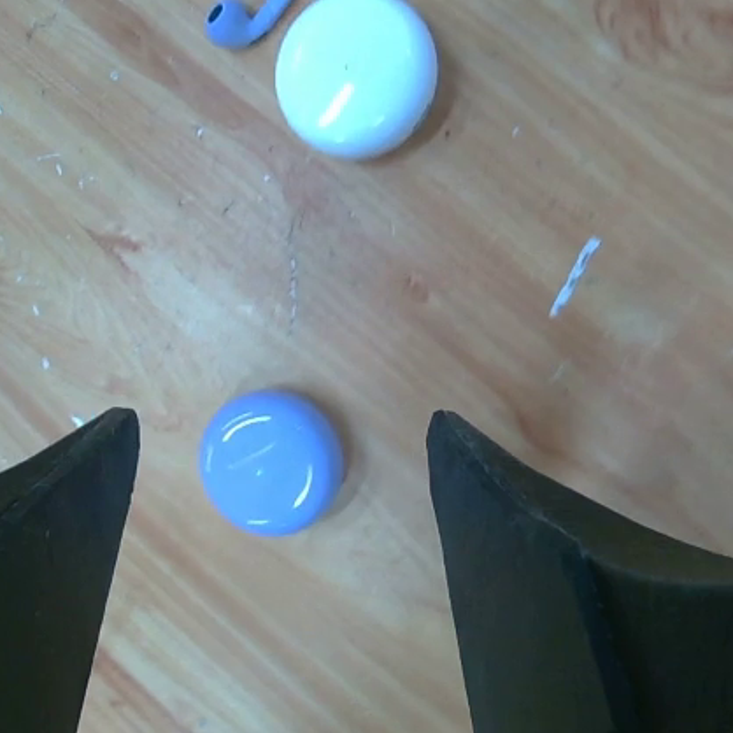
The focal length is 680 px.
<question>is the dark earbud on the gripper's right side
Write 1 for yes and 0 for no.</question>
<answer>0</answer>
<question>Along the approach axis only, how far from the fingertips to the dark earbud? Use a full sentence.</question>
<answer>For the fingertips to be even with the dark earbud, the arm must advance 5 in.</answer>
